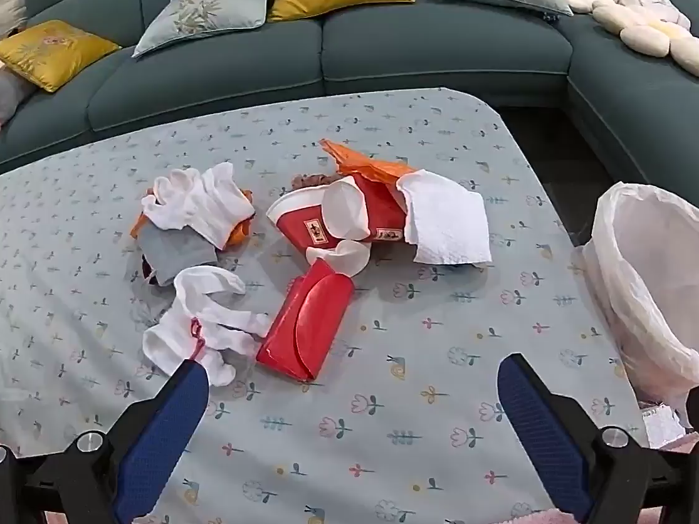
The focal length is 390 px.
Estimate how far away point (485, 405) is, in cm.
26.5
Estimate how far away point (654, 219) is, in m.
0.38
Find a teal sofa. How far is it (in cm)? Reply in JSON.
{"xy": [350, 42], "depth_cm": 87.2}
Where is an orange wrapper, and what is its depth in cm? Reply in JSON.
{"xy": [368, 166], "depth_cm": 35.3}
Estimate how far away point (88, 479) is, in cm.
5.6
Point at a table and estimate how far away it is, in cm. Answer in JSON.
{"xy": [410, 438], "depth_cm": 25.6}
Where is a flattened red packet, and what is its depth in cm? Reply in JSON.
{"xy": [307, 323], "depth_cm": 29.0}
